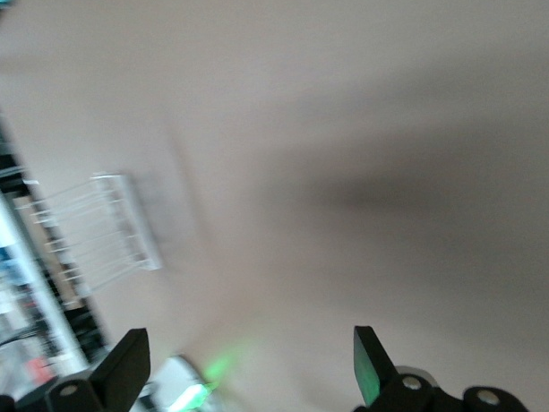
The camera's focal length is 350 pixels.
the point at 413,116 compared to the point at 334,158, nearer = The point at 413,116
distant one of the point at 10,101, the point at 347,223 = The point at 10,101
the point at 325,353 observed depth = 52.0 centimeters
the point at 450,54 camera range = 27.3 centimeters
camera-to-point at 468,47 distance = 26.4 centimeters
